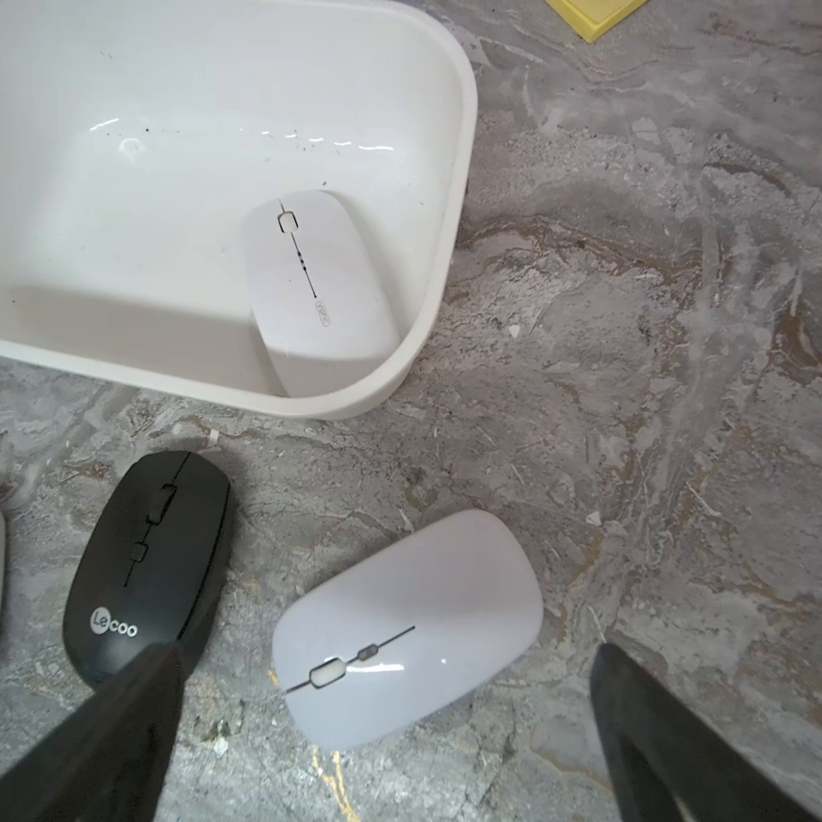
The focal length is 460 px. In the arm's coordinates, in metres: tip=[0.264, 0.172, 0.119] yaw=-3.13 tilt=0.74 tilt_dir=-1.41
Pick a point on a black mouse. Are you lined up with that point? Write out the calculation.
Black mouse: at (149, 577)
Going straight down, the gripper lands at: (418, 607)
Gap right in the picture ~ -0.108 m
Gap up in the picture ~ 0.008 m
Picture right, in the arm's axes = (cos(yaw), sin(yaw)) = (cos(-3.13), sin(-3.13)) = (-1.000, -0.012)
Picture up, in the arm's axes = (-sin(yaw), cos(yaw)) = (0.012, -1.000)
Move = gap right * picture right + gap up * picture up = -0.108 * (-1.000, -0.012) + 0.008 * (0.012, -1.000) = (0.108, -0.007) m
Goal = tip + move = (0.264, 0.172) + (0.108, -0.007) = (0.372, 0.165) m
Distance to move = sqrt(0.108**2 + (-0.007)**2) = 0.108 m
Lined up (within 0.02 m)? 0.108 >= 0.02, so no
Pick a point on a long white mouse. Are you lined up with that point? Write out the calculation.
Long white mouse: at (323, 315)
Going straight down, the gripper lands at: (418, 607)
Gap right in the picture ~ -0.040 m
Gap up in the picture ~ 0.111 m
Picture right, in the arm's axes = (cos(yaw), sin(yaw)) = (cos(-3.13), sin(-3.13)) = (-1.000, -0.012)
Picture up, in the arm's axes = (-sin(yaw), cos(yaw)) = (0.012, -1.000)
Move = gap right * picture right + gap up * picture up = -0.040 * (-1.000, -0.012) + 0.111 * (0.012, -1.000) = (0.041, -0.111) m
Goal = tip + move = (0.264, 0.172) + (0.041, -0.111) = (0.305, 0.061) m
Distance to move = sqrt(0.041**2 + (-0.111)**2) = 0.118 m
Lined up (within 0.02 m)? 0.118 >= 0.02, so no
